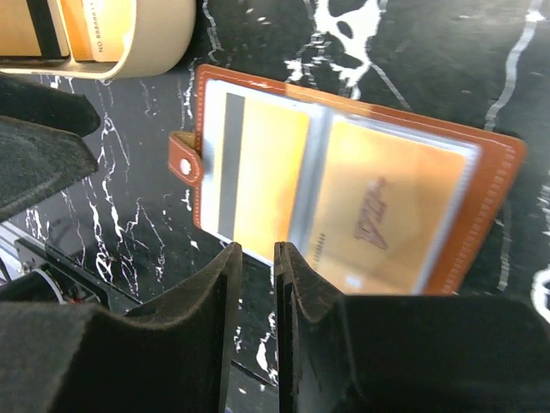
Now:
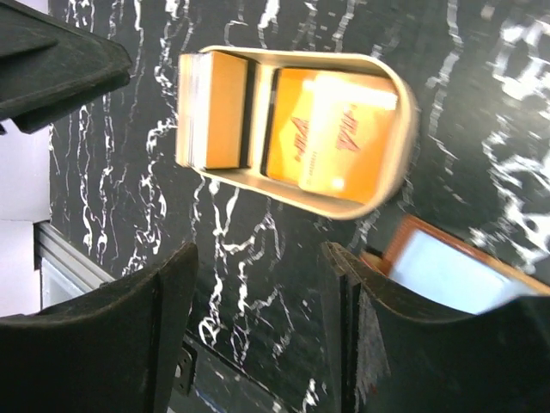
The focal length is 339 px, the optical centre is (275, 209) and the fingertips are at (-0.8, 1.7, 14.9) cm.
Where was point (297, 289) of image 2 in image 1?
[154, 198]
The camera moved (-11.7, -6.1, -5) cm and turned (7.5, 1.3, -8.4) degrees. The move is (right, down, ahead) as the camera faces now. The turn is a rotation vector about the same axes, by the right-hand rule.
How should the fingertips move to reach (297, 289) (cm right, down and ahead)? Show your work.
In image 1: (154, 198)
Lens distortion: small
Without the rotation = (154, 198) rotated by (-7.5, -1.3, 8.4) degrees = (145, 224)
Parallax in x = 145 - 297 = -152 px
Pixels from centre = 145 - 275 = -130 px
Depth = (focal length · move right - pixels from centre · move ahead) / parallax = (339 · (-11.7) - (-130) · (-5)) / (-152) = (-3966.3 - 650) / (-152) = -4616.3 / (-152) = 30.4 cm
Right of the camera = (x - centre x) · depth / focal length = (297 - 275) · 30.4 / 339 = 2.0 cm
Down from the camera = (y - centre y) · depth / focal length = (289 - 209) · 30.4 / 339 = 7.2 cm
From the fingertips = (right, down, depth) - fingertips = (2.0, 7.2, 30.4) - (-0.8, 1.7, 14.9) = (2.8, 5.5, 15.5) cm
Between the fingers? no
